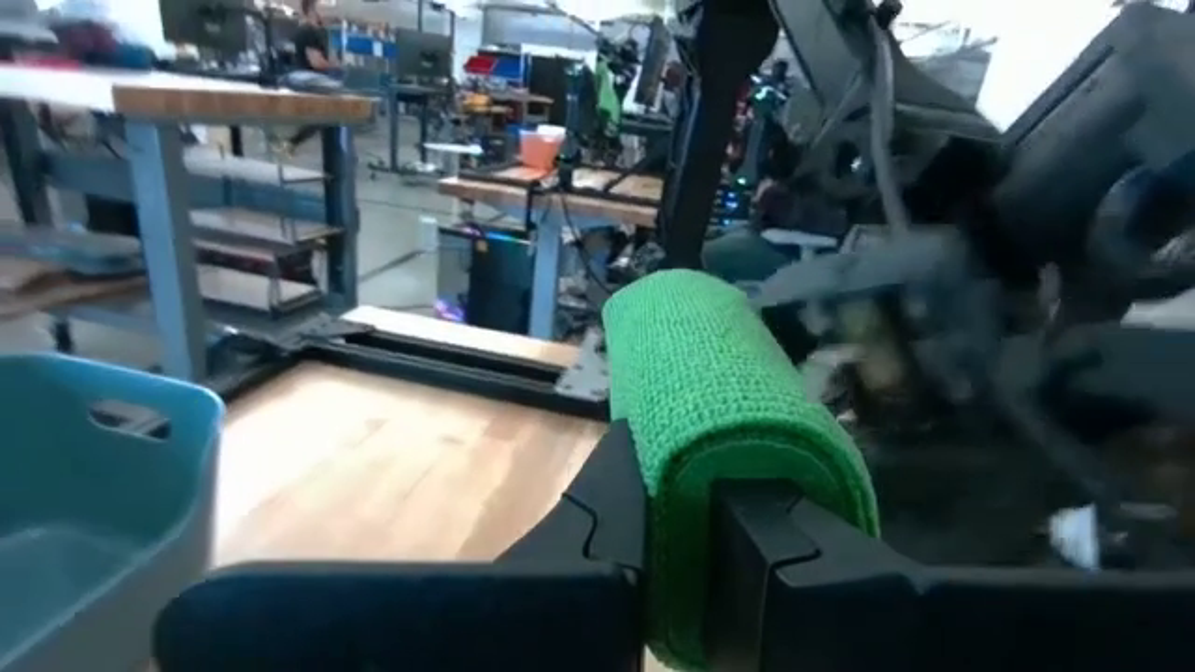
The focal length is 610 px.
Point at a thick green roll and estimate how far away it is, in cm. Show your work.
Pixel: (706, 389)
Endpoints: (643, 476), (851, 442)
Size in pixels = √((851 − 643)² + (476 − 442)²) = 211 px
Actual size ≈ 3.1 cm
Distance from the camera = focal length × actual size / size in pixels = 610 × 3.1 / 211 = 9.0 cm
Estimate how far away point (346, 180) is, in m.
1.745
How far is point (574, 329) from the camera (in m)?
2.427
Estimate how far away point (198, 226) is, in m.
1.625
